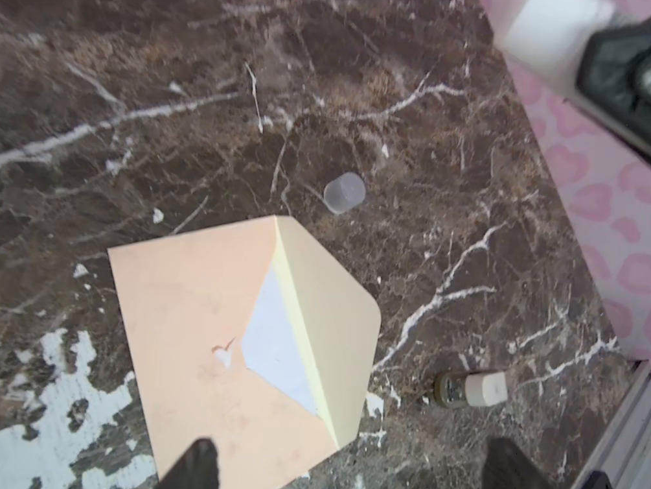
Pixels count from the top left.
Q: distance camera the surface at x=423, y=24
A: Approx. 49.2 centimeters
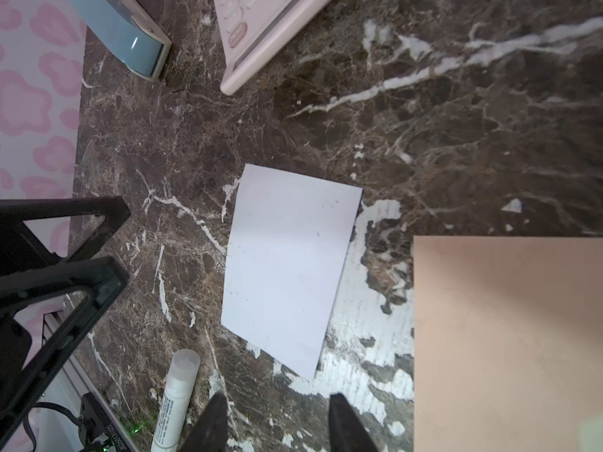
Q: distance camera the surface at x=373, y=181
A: Approx. 17.2 centimeters
